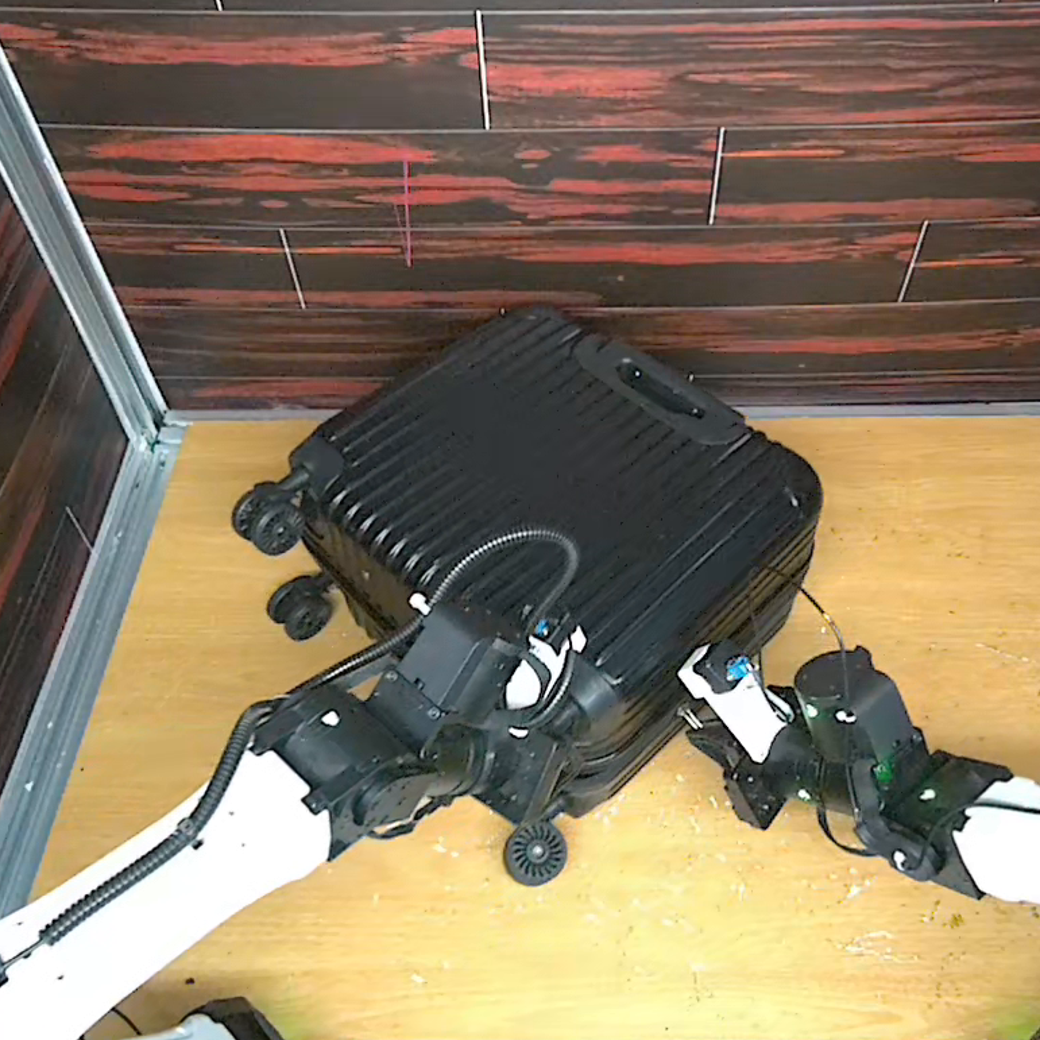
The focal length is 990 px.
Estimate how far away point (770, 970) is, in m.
0.829
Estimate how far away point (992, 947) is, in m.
0.835
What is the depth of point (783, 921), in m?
0.852
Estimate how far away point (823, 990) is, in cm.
81.4
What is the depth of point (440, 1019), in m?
0.810
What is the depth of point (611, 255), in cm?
105.8
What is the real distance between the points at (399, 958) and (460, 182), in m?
0.725
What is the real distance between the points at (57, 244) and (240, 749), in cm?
75.0
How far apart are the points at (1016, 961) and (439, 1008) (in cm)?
48.3
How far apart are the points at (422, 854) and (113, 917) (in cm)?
46.1
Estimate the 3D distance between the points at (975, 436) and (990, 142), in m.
0.374
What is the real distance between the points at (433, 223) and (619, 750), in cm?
57.7
